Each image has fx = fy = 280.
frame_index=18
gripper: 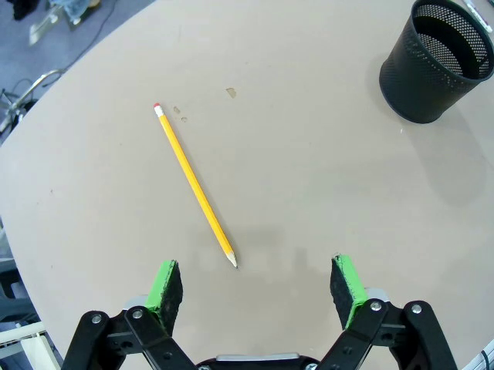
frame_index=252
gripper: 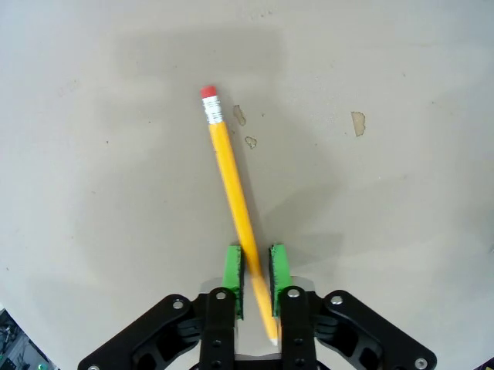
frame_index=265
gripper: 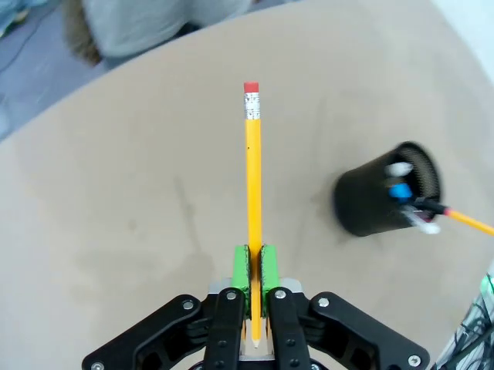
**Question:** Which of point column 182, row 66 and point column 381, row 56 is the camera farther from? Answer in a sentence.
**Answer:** My answer is point column 381, row 56.

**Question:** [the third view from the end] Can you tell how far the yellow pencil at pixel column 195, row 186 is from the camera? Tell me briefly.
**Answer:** Around 10.1 inches.

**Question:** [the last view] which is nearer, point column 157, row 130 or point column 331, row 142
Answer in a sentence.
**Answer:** The closer one is point column 157, row 130.

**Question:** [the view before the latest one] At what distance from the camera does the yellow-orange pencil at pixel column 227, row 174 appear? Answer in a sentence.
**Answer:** I'd estimate 5.2 inches.

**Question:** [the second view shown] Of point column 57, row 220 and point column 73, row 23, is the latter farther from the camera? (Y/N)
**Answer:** N

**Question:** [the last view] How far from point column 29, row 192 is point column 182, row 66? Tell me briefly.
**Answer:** Estimated: 8.9 inches.

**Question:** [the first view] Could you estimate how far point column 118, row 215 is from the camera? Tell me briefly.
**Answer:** Roughly 10.6 inches.

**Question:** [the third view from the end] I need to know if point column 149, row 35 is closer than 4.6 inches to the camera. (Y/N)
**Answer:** N

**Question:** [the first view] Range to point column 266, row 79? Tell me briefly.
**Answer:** 10.3 inches or so.

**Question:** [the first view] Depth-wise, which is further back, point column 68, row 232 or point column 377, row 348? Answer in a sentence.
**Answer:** The more distant is point column 68, row 232.

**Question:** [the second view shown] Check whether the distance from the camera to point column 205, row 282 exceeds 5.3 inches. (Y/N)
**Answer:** Y

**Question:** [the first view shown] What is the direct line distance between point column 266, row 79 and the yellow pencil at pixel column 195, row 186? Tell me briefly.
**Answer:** Straight line: 4.9 inches.

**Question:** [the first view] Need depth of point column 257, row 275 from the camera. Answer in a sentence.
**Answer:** Its depth is about 9.6 inches.

